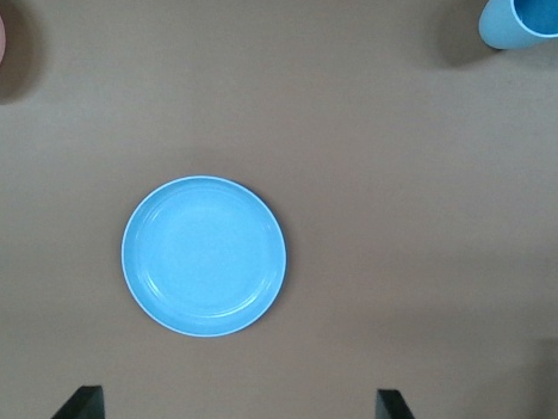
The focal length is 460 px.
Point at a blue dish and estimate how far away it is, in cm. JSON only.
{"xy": [203, 257], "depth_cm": 57.2}
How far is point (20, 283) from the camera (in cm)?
58.8
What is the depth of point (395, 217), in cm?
56.2
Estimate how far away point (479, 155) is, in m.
0.548
